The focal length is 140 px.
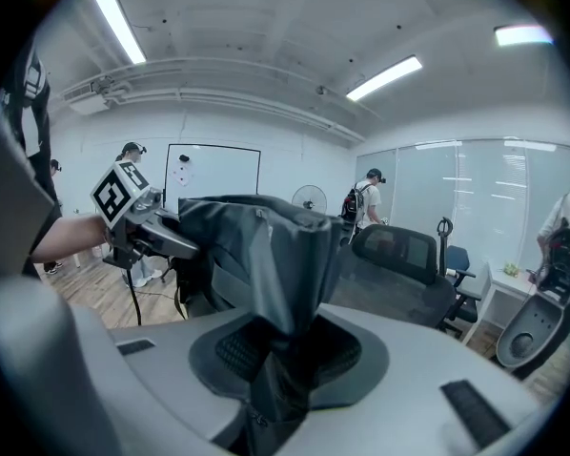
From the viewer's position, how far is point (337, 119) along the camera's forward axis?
2912mm

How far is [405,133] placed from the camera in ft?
6.460

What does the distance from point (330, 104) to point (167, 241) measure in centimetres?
414.7

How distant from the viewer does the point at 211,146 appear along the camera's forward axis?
161.1 centimetres

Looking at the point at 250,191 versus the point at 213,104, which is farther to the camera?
the point at 213,104

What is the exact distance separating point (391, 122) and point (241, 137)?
321.7 centimetres

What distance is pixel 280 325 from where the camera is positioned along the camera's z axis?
7.8 centimetres

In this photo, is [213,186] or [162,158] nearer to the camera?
[213,186]

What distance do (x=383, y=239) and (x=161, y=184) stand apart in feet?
11.009

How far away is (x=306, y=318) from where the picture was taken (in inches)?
3.11

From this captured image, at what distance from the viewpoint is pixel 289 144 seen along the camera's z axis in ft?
9.565

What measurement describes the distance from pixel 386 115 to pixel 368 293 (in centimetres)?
381.0

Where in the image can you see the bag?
(265, 264)

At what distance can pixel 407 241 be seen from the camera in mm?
467

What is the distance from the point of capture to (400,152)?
2143 millimetres

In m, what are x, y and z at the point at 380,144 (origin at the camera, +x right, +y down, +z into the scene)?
(2.140, -1.872, 2.567)

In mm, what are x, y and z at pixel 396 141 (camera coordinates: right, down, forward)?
(2277, -1761, 2189)

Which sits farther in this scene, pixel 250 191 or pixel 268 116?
pixel 268 116
